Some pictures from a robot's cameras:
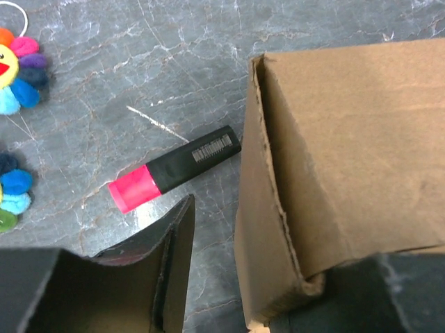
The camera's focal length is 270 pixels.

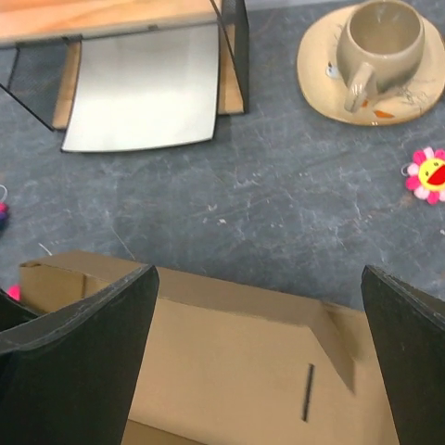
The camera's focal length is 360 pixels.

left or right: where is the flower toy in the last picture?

right

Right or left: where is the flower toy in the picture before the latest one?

left

